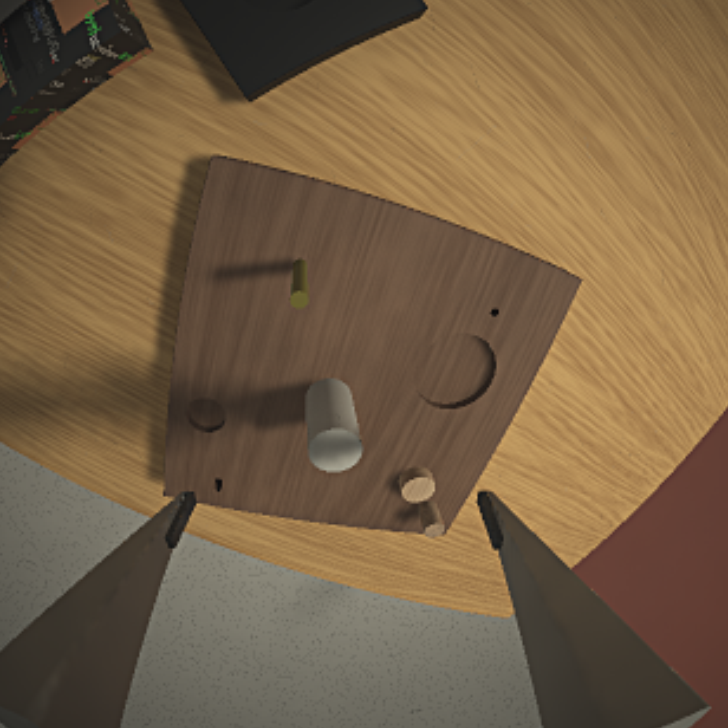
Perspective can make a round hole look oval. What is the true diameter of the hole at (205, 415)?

About 0.8 inches

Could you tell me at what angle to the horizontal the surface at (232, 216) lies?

About 0 degrees

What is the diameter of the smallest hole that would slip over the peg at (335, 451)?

About 0.9 inches

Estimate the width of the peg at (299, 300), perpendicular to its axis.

About 0.2 inches

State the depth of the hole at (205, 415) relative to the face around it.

About 0.2 inches

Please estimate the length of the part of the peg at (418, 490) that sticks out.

About 0.4 inches

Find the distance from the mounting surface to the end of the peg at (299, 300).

About 1.8 inches

